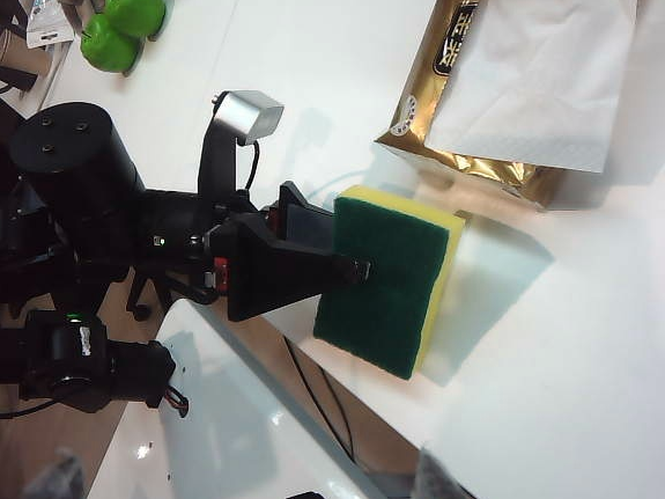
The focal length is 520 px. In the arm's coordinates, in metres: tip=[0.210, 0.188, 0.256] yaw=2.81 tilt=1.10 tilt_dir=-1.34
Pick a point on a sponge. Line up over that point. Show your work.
Sponge: pixel (378, 318)
Spot straight below the gripper: (643, 445)
Error right in the picture ≈ -0.127 m
Error up in the picture ≈ 0.070 m
Picture right, in the arm's axes = (cos(yaw), sin(yaw)) = (cos(2.81), sin(2.81)) = (-0.946, 0.326)
Picture up, in the arm's axes = (-sin(yaw), cos(yaw)) = (-0.326, -0.946)
Move = error right × picture right + error up × picture up = -0.127 × (-0.946, 0.326) + 0.070 × (-0.326, -0.946) = (0.097, -0.108) m
Goal = tip + move = (0.210, 0.188) + (0.097, -0.108) = (0.307, 0.080) m
Distance to move = √(0.097² + (-0.108)²) = 0.145 m
Lined up to begin with (within 0.02 m)? 0.145 ≥ 0.02, so no
